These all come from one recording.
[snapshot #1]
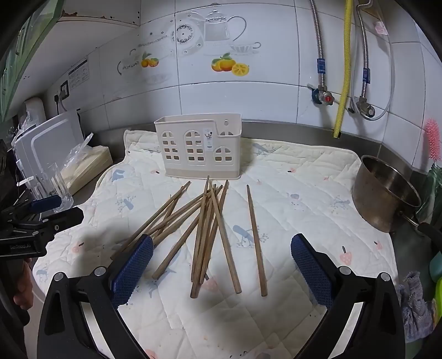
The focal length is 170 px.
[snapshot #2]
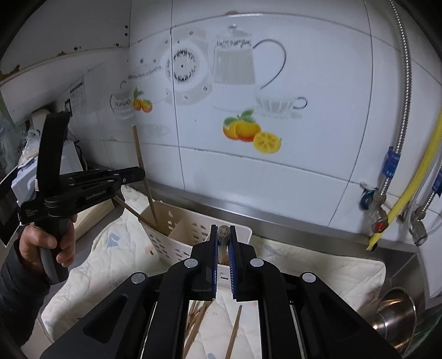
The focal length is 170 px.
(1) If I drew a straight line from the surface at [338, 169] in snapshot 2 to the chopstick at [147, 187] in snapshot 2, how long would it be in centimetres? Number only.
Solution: 32.6
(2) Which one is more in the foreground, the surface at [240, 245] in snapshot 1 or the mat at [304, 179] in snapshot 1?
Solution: surface at [240, 245] in snapshot 1
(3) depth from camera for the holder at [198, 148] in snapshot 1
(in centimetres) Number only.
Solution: 36.1
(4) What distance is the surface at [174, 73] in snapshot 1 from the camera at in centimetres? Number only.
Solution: 39.6
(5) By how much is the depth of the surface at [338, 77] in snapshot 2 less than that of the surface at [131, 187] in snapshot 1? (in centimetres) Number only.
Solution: 23.3
